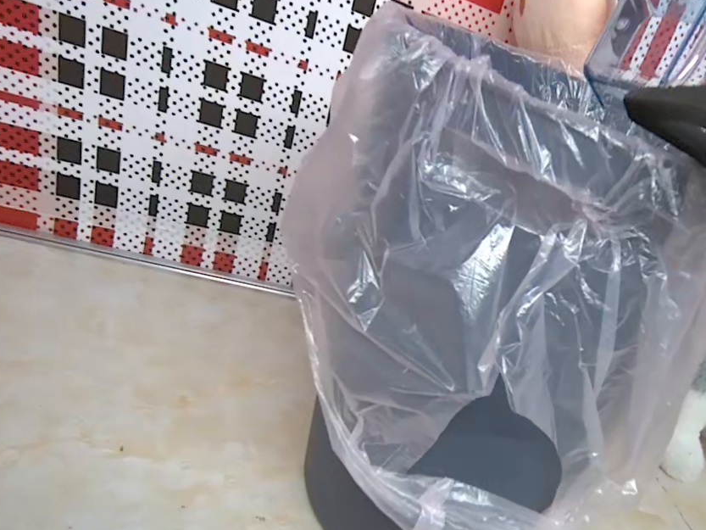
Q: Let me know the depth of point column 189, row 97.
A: I'd estimate 59.1 cm.
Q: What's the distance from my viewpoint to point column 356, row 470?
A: I'd estimate 29.4 cm.
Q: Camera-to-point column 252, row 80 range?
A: It's about 58.3 cm away.
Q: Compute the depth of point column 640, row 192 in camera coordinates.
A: That's 20.6 cm.
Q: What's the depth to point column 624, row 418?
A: Its depth is about 24.7 cm.
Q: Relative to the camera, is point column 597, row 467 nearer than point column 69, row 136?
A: yes
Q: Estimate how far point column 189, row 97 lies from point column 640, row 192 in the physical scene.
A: That's roughly 47.4 cm.
